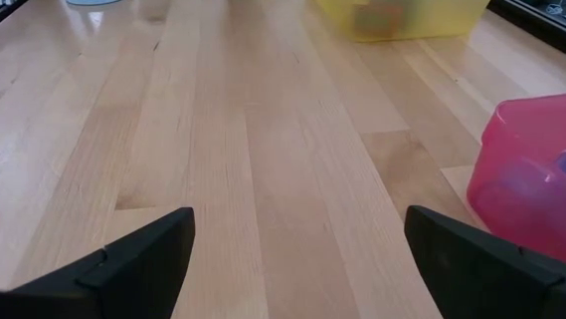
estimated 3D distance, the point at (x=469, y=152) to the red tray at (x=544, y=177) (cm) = 10.5
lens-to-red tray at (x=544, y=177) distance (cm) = 16.0
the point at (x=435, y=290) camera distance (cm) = 9.1
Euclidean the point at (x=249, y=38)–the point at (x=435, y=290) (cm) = 38.3
